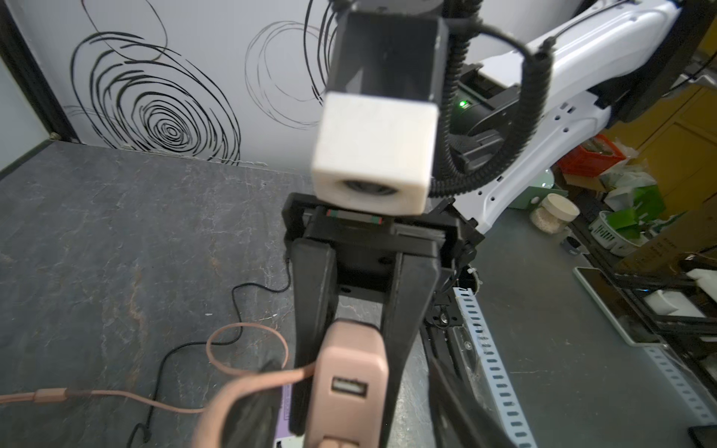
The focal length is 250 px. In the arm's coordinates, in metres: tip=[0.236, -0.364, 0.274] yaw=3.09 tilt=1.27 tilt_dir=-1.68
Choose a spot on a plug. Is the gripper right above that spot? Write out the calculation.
Plug: pixel (349, 380)
Spot straight below the gripper: (353, 372)
Gap right in the picture ~ -0.003 m
Gap up in the picture ~ -0.004 m
Picture right, in the arm's axes = (cos(yaw), sin(yaw)) = (cos(3.09), sin(3.09)) = (-0.999, 0.052)
Picture up, in the arm's axes = (-sin(yaw), cos(yaw)) = (-0.052, -0.999)
Move = gap right * picture right + gap up * picture up = -0.003 * (-0.999, 0.052) + (-0.004) * (-0.052, -0.999) = (0.003, 0.004) m
Goal = tip + move = (0.236, -0.364) + (0.003, 0.004) = (0.239, -0.360) m
Distance to move = sqrt(0.003**2 + 0.004**2) = 0.005 m
Lined up (within 0.02 m)? 0.005 < 0.02, so yes
